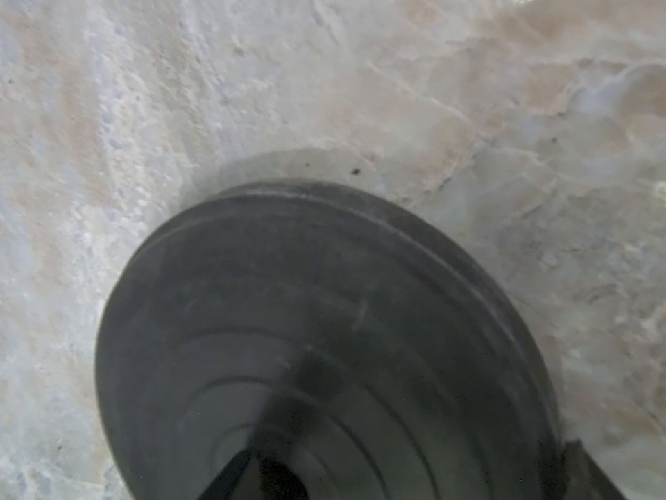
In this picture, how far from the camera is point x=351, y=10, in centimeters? About 8.5 cm
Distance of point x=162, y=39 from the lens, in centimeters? About 10.5 cm
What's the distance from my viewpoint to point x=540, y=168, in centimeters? About 8.0 cm
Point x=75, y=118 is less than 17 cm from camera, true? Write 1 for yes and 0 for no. 1
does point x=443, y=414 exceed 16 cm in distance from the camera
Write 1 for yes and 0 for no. 0
